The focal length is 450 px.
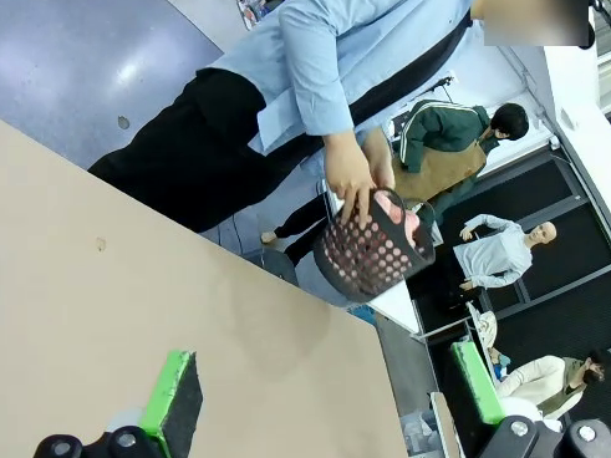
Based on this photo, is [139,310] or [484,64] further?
[484,64]

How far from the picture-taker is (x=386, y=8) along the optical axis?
0.711 m

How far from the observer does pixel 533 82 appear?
488.0cm

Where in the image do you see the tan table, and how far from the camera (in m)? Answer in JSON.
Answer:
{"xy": [77, 300], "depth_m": 0.479}

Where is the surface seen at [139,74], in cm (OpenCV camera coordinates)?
(-90.5, -84.0, 225.0)

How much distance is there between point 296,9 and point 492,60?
5.681 metres

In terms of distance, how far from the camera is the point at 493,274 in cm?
314.6

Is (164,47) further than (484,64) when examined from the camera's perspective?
No

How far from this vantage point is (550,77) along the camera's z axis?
420.8 cm

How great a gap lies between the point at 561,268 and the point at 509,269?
201.5cm

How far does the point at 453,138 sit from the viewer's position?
219.1 centimetres

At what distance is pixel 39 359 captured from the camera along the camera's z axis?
40.0 cm

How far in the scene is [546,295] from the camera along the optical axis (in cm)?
450.0

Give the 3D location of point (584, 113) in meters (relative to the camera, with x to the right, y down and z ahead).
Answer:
(3.613, -1.515, 4.965)

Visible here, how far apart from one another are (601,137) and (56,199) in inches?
231.82

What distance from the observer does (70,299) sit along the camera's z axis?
0.469 m

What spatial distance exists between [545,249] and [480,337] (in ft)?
4.854

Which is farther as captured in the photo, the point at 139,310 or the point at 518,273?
the point at 518,273
